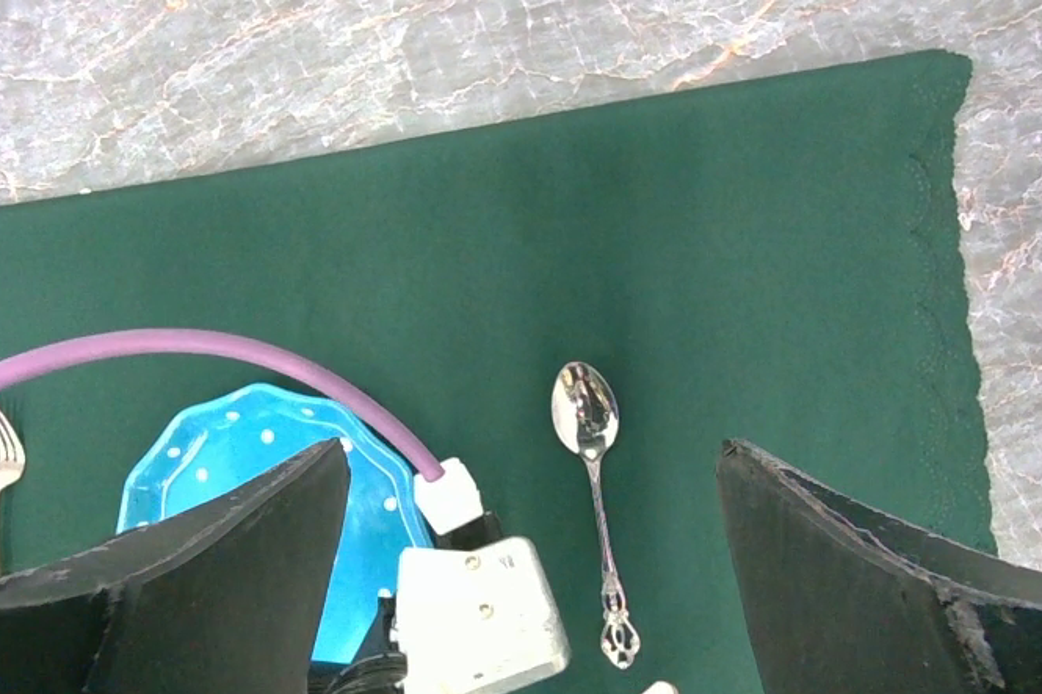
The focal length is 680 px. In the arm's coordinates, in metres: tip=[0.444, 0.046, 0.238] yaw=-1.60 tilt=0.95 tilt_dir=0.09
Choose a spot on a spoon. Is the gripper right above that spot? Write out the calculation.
Spoon: at (583, 411)
Going straight down, the gripper lands at: (602, 432)
Offset right in the picture ≈ -0.009 m
Offset up in the picture ≈ 0.012 m
Picture right, in the arm's axes = (cos(yaw), sin(yaw)) = (cos(-1.60), sin(-1.60)) = (-0.029, -1.000)
Picture up, in the arm's axes = (-sin(yaw), cos(yaw)) = (1.000, -0.029)
Move = offset right × picture right + offset up × picture up = -0.009 × (-0.029, -1.000) + 0.012 × (1.000, -0.029) = (0.012, 0.009) m
New position = tip + move = (0.444, 0.046) + (0.012, 0.009) = (0.456, 0.055) m
Length of the move = √(0.012² + 0.009²) = 0.015 m
Lined up (within 0.02 m)? 0.015 < 0.02, so yes
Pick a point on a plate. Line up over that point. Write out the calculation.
Plate: at (229, 437)
Going straight down, the gripper lands at: (602, 432)
Offset right in the picture ≈ -0.219 m
Offset up in the picture ≈ -0.004 m
Picture right, in the arm's axes = (cos(yaw), sin(yaw)) = (cos(-1.60), sin(-1.60)) = (-0.029, -1.000)
Picture up, in the arm's axes = (-sin(yaw), cos(yaw)) = (1.000, -0.029)
Move = offset right × picture right + offset up × picture up = -0.219 × (-0.029, -1.000) + (-0.004) × (1.000, -0.029) = (0.002, 0.219) m
New position = tip + move = (0.444, 0.046) + (0.002, 0.219) = (0.446, 0.265) m
Length of the move = √(0.002² + 0.219²) = 0.219 m
Lined up to begin with (within 0.02 m)? 0.219 ≥ 0.02, so no
